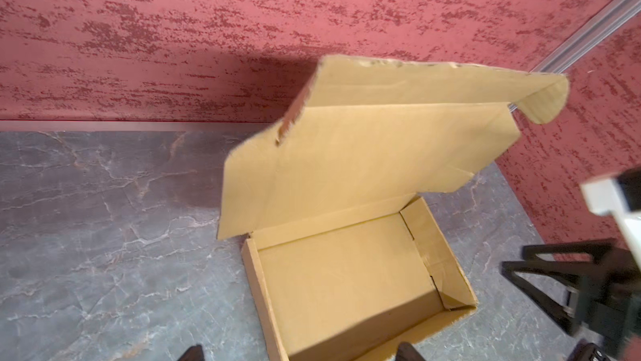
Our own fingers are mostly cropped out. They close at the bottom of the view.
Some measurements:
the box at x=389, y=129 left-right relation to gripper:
Right.
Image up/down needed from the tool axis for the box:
Up.
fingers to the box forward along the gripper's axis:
17.5 cm.
